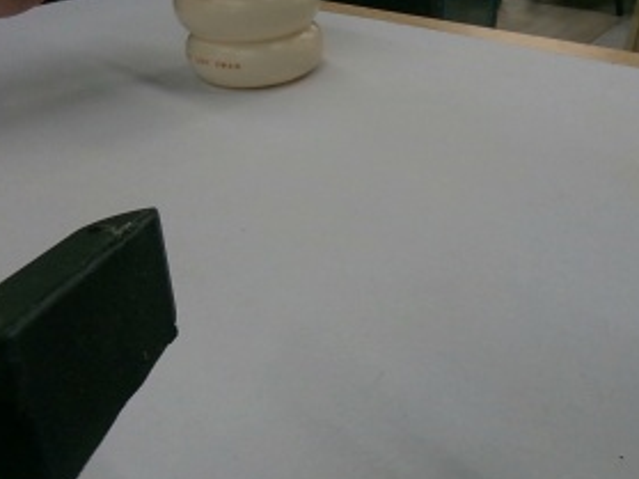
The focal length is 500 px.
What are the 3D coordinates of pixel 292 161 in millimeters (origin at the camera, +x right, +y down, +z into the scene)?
(-14, -43, 279)

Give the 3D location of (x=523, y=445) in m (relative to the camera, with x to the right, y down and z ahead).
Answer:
(0.058, 0.059, 0.136)

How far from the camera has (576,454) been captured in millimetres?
132

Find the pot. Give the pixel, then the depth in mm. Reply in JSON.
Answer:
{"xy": [246, 19], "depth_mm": 332}

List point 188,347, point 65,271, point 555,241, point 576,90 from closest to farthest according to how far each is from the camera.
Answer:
1. point 65,271
2. point 188,347
3. point 555,241
4. point 576,90

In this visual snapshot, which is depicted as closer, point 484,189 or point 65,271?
point 65,271

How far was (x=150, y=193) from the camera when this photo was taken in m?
0.265

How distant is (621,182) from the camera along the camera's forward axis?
0.230m

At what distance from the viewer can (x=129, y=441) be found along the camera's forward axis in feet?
0.510

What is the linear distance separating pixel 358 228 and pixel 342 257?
0.070 feet

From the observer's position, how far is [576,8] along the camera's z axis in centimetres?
294.9

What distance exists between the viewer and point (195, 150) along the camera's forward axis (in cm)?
29.9

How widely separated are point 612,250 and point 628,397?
0.072 metres

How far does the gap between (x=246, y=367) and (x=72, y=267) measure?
10.8 centimetres

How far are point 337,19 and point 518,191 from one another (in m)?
0.341

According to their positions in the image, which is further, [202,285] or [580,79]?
[580,79]

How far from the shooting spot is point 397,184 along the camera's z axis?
0.818 ft

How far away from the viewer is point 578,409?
0.466 feet
